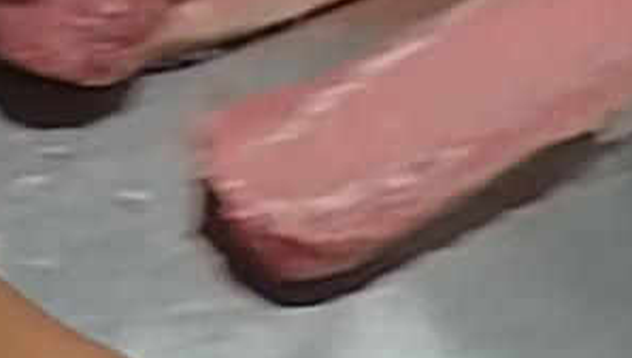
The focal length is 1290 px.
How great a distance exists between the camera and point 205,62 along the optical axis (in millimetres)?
839

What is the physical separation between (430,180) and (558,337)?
4.43 inches

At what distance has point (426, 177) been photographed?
74.0cm

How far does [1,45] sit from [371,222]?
0.244 meters

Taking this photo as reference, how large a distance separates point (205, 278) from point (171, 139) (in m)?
0.098

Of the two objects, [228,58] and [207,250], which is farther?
[228,58]

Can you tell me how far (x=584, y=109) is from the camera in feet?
2.581

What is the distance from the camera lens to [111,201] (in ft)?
2.509

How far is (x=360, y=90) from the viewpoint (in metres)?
0.767

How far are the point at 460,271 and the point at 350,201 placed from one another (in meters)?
0.088

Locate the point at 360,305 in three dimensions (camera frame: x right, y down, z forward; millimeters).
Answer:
(25, 72, 746)

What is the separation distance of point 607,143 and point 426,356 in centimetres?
19.7

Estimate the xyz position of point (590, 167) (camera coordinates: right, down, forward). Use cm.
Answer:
(17.0, -0.8, 83.1)

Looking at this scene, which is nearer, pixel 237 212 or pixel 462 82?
pixel 237 212

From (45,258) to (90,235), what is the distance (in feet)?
0.098

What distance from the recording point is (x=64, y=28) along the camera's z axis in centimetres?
75.4

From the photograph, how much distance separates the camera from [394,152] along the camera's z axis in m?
0.765

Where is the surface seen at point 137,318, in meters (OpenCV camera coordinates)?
(-0.100, 0.078, 0.718)

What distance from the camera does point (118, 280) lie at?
0.735 m

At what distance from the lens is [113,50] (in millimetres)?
772
